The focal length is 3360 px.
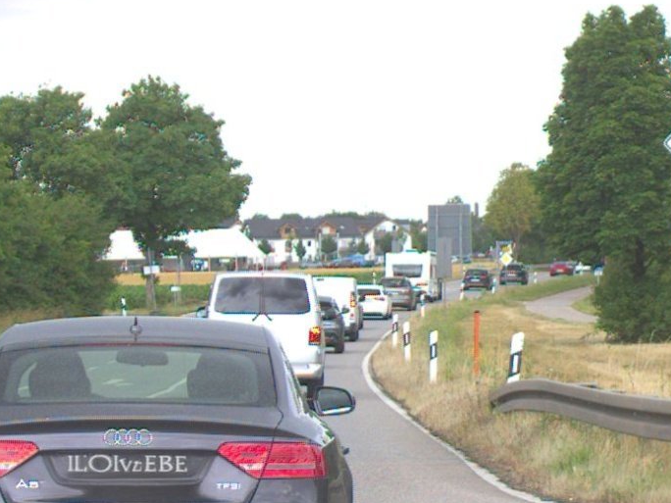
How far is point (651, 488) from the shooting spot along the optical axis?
2343cm

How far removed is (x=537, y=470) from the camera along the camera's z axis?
28.0 metres

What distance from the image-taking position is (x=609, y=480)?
24645 mm

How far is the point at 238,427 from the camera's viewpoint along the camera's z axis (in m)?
12.8
